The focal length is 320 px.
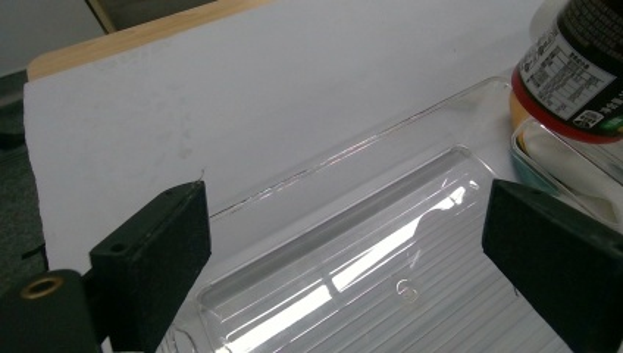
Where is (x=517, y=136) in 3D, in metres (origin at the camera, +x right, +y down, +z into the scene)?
(0.177, -0.035, 0.273)

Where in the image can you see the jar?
[581, 66]

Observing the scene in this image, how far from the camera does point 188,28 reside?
1.372ft

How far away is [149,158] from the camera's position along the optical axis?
0.283 m

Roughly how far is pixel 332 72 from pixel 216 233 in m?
0.206

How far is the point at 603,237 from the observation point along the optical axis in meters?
0.052

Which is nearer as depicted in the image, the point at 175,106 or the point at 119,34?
the point at 175,106

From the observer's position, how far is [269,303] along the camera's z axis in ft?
0.702

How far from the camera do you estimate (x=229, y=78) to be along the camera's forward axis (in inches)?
13.33

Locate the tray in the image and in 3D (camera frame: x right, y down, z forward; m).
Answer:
(353, 243), at (0.031, 0.049, 0.236)

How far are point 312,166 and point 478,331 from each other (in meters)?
0.168

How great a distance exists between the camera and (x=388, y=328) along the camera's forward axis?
0.204 meters

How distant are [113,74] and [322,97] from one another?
9.05 inches

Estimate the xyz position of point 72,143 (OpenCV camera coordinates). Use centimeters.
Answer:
(-22.2, -3.1, 29.3)

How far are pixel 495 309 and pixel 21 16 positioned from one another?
1.517 meters

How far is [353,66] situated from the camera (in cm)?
34.7

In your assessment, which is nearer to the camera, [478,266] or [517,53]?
[478,266]

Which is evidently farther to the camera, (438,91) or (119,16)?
(119,16)

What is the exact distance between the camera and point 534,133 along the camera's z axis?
0.257 m
